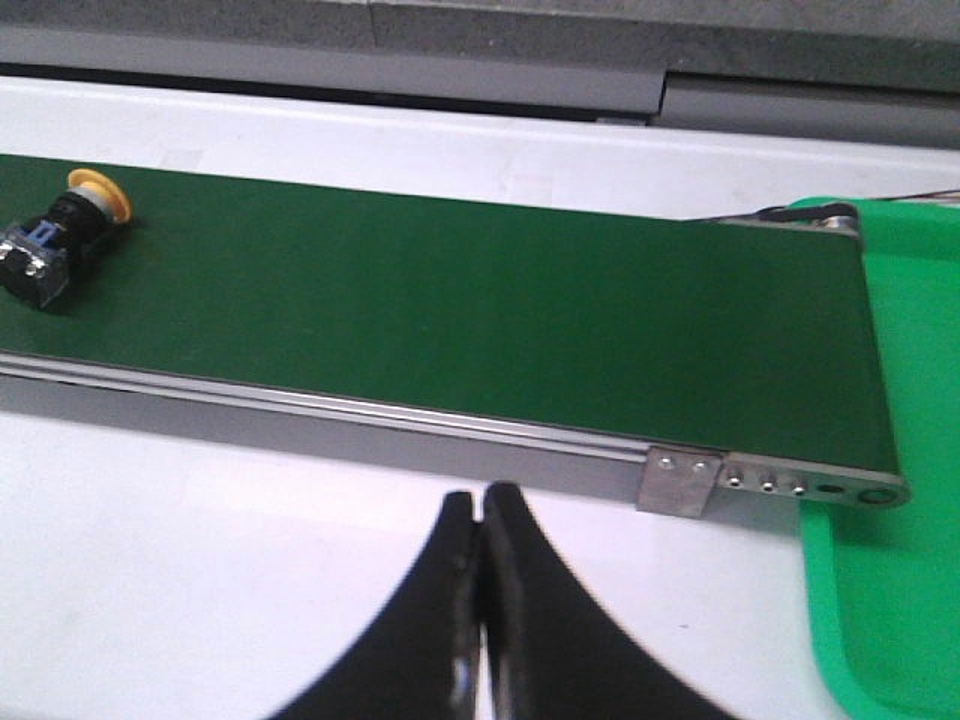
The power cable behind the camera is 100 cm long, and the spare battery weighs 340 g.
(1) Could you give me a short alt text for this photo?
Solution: A gripper's dark fingers point toward a green conveyor belt carrying a yellow-topped push button, with a green tray at the right.
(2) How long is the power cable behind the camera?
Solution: 100 cm
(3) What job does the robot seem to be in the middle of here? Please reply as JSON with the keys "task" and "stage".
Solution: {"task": "apparently picking or sorting an item from a conveyor belt", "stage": "nothing held in the gripper yet"}
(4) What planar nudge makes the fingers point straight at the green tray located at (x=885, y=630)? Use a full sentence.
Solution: The in-plane displacement between the gripper axis and the green tray located at (x=885, y=630) amounts to 18.6 cm to the right and 17.3 cm down.
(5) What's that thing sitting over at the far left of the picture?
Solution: It looks like a push-button switch with a yellow round head and a black body.
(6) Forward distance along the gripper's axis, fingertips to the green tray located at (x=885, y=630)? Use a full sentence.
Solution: The forward offset of the green tray located at (x=885, y=630) from the gripper's fingertips along the gripper's pointing direction is 17.2 cm.
